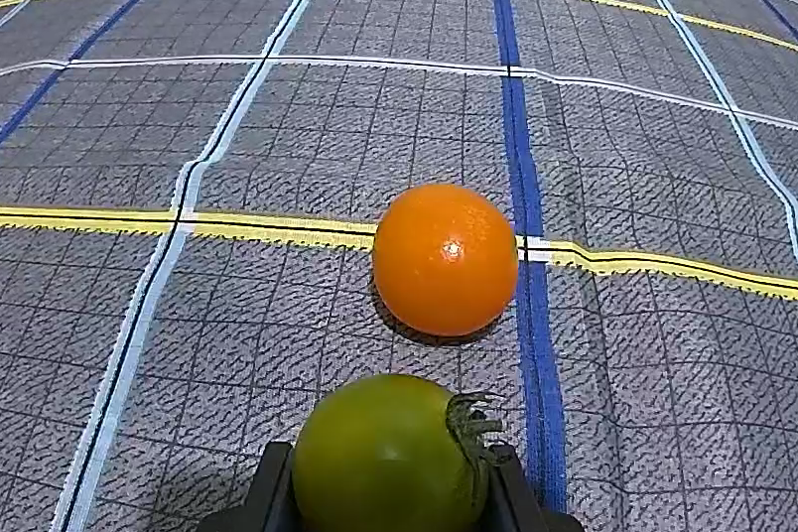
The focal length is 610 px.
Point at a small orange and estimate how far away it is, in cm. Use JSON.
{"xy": [443, 261], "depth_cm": 13.2}
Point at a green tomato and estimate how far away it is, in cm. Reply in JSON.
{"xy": [387, 471], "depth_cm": 9.6}
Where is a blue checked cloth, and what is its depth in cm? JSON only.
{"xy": [688, 190], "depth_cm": 19.0}
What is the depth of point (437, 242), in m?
0.132
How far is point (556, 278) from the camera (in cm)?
16.3
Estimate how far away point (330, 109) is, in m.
0.216
